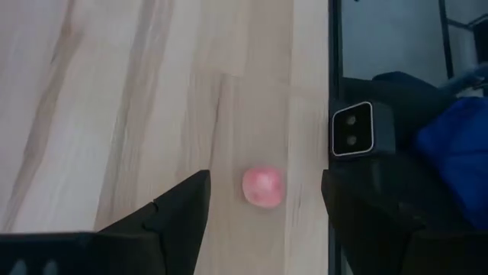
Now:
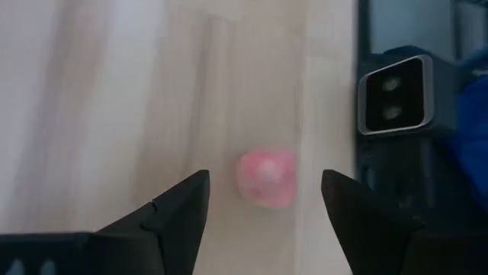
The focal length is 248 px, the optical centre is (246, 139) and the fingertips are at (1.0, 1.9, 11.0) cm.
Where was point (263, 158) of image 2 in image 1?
[260, 172]
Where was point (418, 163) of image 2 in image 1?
[371, 177]
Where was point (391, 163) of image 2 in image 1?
[354, 177]
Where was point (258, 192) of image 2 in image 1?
[257, 195]
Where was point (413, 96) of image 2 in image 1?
[364, 130]
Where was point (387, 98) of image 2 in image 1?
[349, 130]
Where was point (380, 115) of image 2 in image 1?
[345, 142]
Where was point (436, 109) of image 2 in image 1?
[375, 140]
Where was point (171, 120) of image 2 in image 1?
[198, 144]
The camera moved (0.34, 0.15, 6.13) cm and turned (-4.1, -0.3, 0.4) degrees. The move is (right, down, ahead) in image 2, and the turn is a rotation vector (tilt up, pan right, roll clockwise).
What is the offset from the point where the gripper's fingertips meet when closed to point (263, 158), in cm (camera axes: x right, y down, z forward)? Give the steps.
Same point in image 1: (260, 172)
Lens distortion: small
Corrected for the turn = (260, 172) rotated by (4.1, 0.3, -0.4) degrees = (261, 154)
Parallax in y = 154 - 158 = -4 px, too small to triangulate
Depth ≈ 12.1 cm
Right of the camera = (x - centre x) * depth / focal length = (263 - 246) * 12.1 / 248 = 0.8 cm
Down from the camera = (y - centre y) * depth / focal length = (158 - 139) * 12.1 / 248 = 0.9 cm
From the fingertips = (right, down, depth) - fingertips = (0.8, 0.9, 12.1) - (1.0, 1.9, 11.0) = (-0.2, -1.0, 1.1) cm
Between the fingers? maybe
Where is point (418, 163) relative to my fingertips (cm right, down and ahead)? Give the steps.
Same point in image 1: (371, 177)
Lens distortion: small
Corrected for the turn = (371, 177) rotated by (4.1, 0.3, -0.4) degrees = (372, 158)
Parallax in x = 372 - 418 = -46 px
Pixels from centre = 372 - 246 = 126 px
Depth = (focal length * move right - pixels from centre * move ahead) / parallax = (248 * 0.34 - 126 * 6.13) / (-46) = (84.32 - 772.38) / (-46) = -688.06 / (-46) = 15.0 cm
Right of the camera ≈ 10.6 cm
Down from the camera ≈ 1.5 cm
From the fingertips = (right, down, depth) - fingertips = (10.6, 1.5, 15.0) - (1.0, 1.9, 11.0) = (9.6, -0.4, 4.0) cm
Between the fingers? no
